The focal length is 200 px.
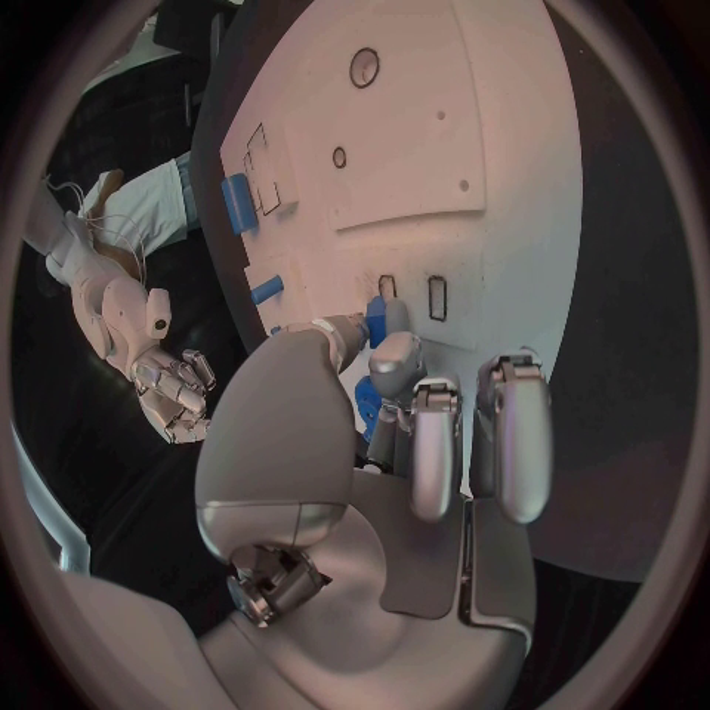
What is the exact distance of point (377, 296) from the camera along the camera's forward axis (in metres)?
0.147

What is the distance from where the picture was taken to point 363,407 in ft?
0.715

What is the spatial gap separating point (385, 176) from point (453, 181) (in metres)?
0.041

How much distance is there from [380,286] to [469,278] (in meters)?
0.063

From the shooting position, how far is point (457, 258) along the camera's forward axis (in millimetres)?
101

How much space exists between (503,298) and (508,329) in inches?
0.65

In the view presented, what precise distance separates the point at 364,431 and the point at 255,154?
29.4 cm

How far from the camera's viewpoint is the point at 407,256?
119mm

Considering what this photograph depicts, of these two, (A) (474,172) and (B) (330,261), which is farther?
(B) (330,261)

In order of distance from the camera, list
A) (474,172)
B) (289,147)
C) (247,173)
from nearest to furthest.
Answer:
(474,172) < (289,147) < (247,173)

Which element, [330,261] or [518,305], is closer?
[518,305]

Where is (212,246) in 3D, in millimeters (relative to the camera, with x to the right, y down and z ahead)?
(-389, -232, 418)

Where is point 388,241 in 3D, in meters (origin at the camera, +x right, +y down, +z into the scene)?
(0.020, -0.062, 0.129)

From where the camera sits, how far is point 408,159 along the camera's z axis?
88mm

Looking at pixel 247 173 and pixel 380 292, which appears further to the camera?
pixel 247 173

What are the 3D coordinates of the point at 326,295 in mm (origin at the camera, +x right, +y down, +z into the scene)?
(-33, -49, 199)

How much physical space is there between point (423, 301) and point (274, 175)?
0.508 feet

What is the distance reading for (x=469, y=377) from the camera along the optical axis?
136mm

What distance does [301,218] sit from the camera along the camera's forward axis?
0.563 feet

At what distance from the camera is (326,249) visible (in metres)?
0.170

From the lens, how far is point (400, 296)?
0.136m

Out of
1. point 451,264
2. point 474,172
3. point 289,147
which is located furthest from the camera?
point 289,147

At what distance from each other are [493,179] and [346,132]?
9.2 centimetres
